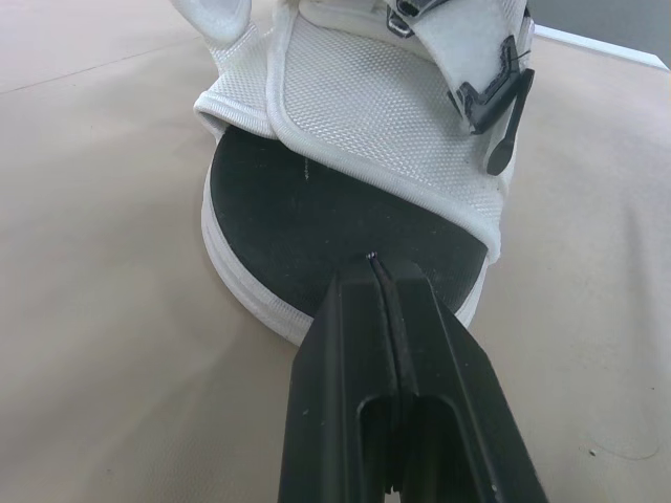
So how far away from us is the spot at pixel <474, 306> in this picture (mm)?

117 mm, roughly.

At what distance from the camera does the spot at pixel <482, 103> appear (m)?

Its depth is about 0.112 m.

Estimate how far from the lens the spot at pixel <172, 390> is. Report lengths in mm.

About 100 mm from the camera.

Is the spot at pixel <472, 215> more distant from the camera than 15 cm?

nope

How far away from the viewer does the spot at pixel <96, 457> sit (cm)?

Roughly 8.7 cm from the viewpoint.

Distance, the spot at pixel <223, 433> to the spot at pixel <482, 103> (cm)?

approx 10.7 cm

